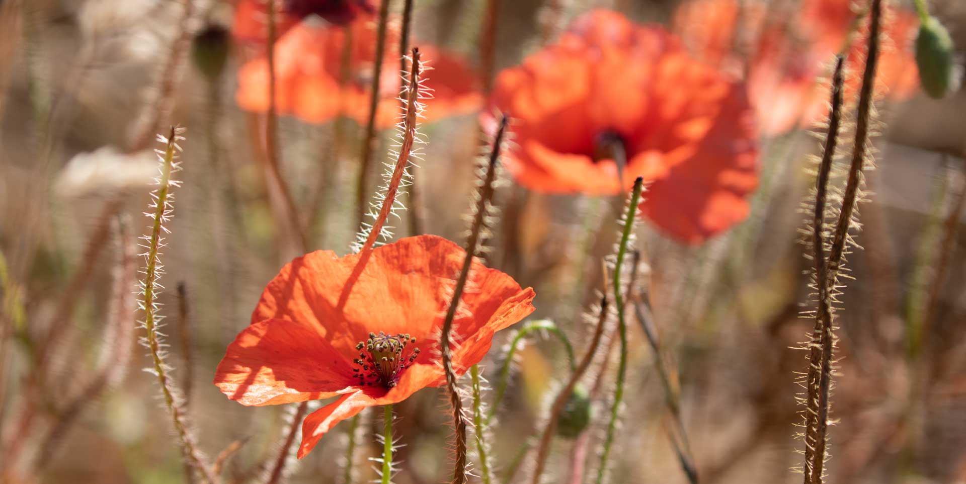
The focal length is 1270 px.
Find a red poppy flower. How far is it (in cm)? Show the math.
Pixel: (365, 328)
Edges: (215, 378), (528, 288)
Span in the image = sqrt((528 - 215)^2 + (378 - 288)^2) = 326 px
Actual span: about 6.3 cm
Depth = focal length * actual span / span in the image = 1270 * 6.3 / 326 = 24.5 cm
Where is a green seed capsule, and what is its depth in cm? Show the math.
Pixel: (936, 59)
Edges: (930, 16), (942, 96)
Span in the image = sqrt((942 - 930)^2 + (96 - 16)^2) = 81 px
Actual span: about 1.9 cm
Depth = focal length * actual span / span in the image = 1270 * 1.9 / 81 = 29.8 cm
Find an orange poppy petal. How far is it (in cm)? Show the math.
Pixel: (387, 293)
Edges: (262, 297), (531, 289)
Span in the image = sqrt((531 - 262)^2 + (297 - 289)^2) = 269 px
Actual span: about 5.2 cm
Depth = focal length * actual span / span in the image = 1270 * 5.2 / 269 = 24.6 cm
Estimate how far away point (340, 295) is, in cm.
24.9
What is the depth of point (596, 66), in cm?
36.5
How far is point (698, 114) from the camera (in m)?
0.359
